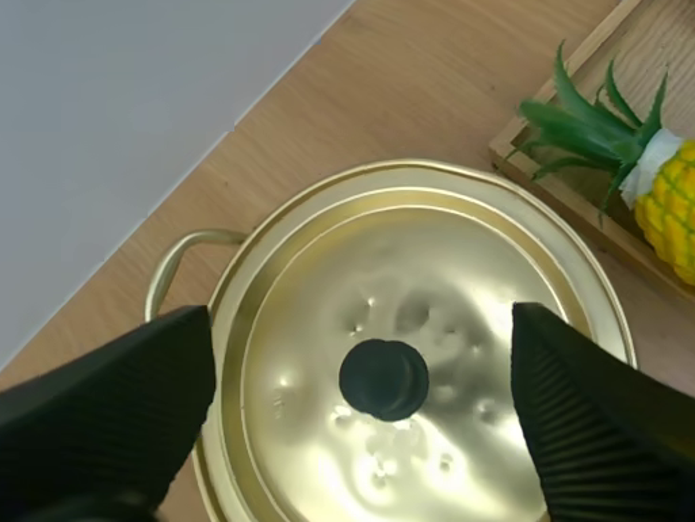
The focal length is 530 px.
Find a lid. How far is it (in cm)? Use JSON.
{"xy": [405, 254], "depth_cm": 21.0}
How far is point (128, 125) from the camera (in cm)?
28.2
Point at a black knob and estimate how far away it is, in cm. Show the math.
Location: (382, 373)
Edges: (370, 413), (400, 342)
Apparent size = sqrt((400 - 370)**2 + (413 - 342)**2) = 77 px
Physical size ~ 2.4 cm
Distance = focal length * physical size / apparent size = 530 * 2.4 / 77 = 16.5 cm
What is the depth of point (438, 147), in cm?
30.3
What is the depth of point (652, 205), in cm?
21.3
